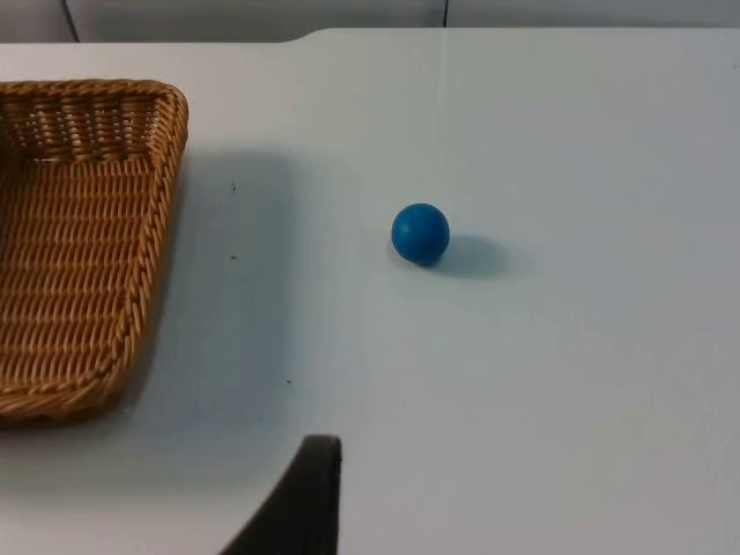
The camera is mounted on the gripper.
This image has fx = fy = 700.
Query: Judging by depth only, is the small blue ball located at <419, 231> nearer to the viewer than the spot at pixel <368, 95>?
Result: Yes
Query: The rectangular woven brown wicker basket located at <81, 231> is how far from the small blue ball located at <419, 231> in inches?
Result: 10.0
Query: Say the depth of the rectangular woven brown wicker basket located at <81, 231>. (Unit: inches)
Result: 20.9
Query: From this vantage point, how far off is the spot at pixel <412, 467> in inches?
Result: 16.4
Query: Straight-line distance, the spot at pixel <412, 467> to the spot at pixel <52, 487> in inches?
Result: 8.2
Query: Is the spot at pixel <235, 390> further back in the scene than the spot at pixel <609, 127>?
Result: No
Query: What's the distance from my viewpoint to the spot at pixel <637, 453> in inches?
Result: 16.6
